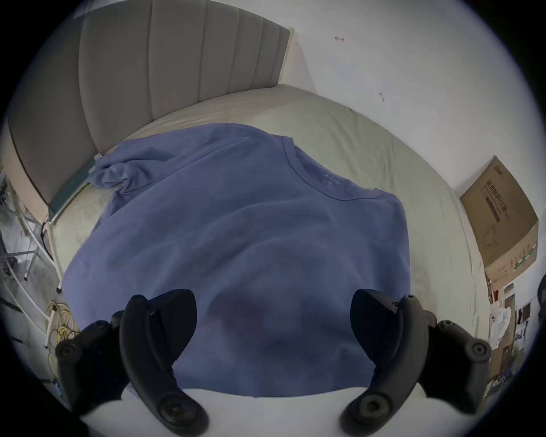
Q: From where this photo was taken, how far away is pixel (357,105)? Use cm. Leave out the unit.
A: 68.3
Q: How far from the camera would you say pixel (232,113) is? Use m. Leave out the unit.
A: 0.326
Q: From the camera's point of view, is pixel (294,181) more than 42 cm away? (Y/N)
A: N
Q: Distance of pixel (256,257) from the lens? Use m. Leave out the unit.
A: 0.150
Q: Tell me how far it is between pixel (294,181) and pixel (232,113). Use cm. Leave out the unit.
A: 25.8
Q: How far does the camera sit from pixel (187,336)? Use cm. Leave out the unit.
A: 6.6
